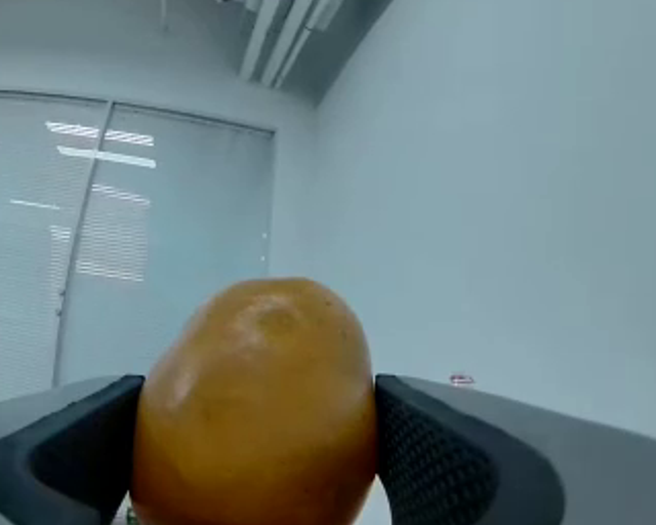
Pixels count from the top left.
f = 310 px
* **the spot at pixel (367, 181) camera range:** 1.46 metres.
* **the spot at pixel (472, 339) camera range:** 0.85 metres.
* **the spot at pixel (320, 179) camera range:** 1.98 metres.
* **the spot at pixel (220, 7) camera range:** 1.96 metres.
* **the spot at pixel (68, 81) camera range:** 1.41 metres.
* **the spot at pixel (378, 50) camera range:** 1.43 metres.
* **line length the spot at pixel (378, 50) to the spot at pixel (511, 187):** 1.14 metres.
